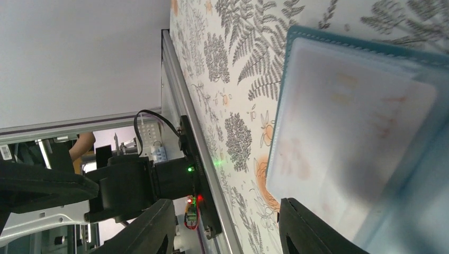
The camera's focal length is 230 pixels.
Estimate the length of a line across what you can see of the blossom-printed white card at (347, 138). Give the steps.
Actual size ≈ 5.8 cm
Edge pixels: (280, 102), (397, 165)
Apparent size = √((397 − 280)² + (165 − 102)²) = 133 px
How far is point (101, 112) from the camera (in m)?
0.633
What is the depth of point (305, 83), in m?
0.102
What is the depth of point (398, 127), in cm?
7.2
